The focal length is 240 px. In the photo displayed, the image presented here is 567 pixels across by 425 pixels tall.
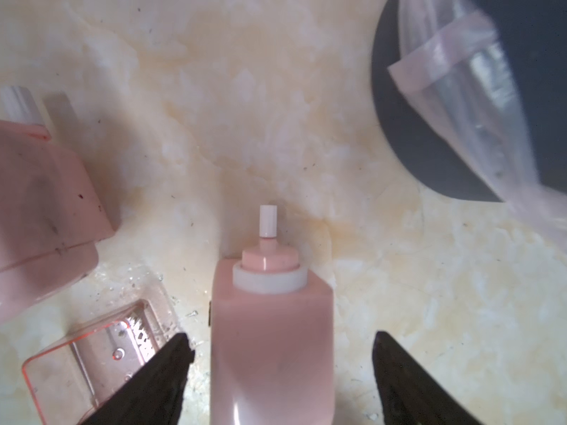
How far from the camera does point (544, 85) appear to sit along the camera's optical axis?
82 millimetres

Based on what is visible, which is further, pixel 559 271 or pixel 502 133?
pixel 559 271

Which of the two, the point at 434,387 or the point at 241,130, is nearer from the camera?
the point at 434,387

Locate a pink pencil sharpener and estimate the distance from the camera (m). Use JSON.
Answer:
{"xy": [273, 332], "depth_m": 0.095}

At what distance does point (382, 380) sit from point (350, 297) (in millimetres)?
107

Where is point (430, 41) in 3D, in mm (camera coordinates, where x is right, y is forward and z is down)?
(59, 96, -64)

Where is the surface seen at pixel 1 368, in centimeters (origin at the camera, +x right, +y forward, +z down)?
(-16.4, 13.7, 8.5)

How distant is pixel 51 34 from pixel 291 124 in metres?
0.152

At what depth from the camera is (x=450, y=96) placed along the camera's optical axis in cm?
10.2

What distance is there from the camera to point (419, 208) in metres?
0.204

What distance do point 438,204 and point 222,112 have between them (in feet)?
0.625

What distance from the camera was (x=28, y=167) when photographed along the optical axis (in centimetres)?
9.3

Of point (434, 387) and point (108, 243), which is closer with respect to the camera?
point (434, 387)

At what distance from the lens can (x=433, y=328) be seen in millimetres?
212

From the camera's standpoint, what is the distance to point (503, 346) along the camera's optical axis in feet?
0.764

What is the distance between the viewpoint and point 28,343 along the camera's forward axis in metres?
0.139

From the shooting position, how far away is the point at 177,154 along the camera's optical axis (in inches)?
6.14

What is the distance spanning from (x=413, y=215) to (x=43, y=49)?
27.3cm
